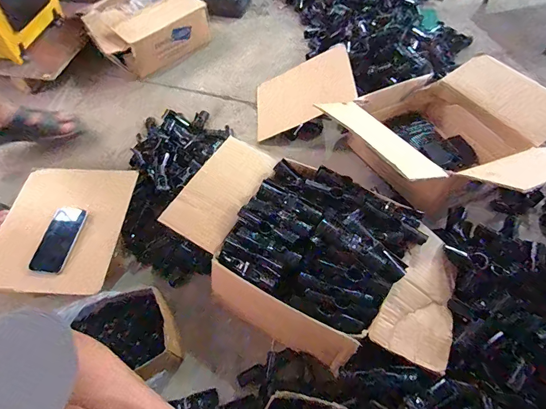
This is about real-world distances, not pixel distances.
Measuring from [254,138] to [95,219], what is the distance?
494 mm

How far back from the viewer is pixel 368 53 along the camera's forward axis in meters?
1.077

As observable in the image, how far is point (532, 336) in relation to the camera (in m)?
0.571

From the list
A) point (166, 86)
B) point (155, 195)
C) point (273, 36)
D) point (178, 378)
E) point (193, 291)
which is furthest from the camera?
point (273, 36)

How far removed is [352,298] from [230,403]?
30.5cm

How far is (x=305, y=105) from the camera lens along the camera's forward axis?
38.61 inches

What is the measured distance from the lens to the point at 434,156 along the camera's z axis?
37.93 inches

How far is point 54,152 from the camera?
0.993 m

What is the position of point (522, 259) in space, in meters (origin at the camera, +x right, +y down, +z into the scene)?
(0.474, 0.104, 0.653)

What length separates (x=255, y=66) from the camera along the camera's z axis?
120.9 centimetres

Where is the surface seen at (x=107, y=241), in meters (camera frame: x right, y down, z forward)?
(-0.351, 0.078, 0.728)

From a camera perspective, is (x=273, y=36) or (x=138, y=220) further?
(x=273, y=36)

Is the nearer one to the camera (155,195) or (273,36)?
(155,195)

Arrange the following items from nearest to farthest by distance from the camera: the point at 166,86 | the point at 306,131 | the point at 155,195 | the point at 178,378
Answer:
the point at 178,378
the point at 155,195
the point at 306,131
the point at 166,86

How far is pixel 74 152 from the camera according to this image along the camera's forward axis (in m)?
1.001

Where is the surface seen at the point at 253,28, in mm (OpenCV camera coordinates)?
(-76, -699, 1358)

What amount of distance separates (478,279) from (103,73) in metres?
1.247

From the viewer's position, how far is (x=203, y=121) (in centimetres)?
103.3

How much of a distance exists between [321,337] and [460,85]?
0.788 metres

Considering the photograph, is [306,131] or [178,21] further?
[178,21]

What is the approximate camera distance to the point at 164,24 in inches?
44.78

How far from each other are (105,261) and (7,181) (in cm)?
51.5

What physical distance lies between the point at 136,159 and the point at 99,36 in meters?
0.498
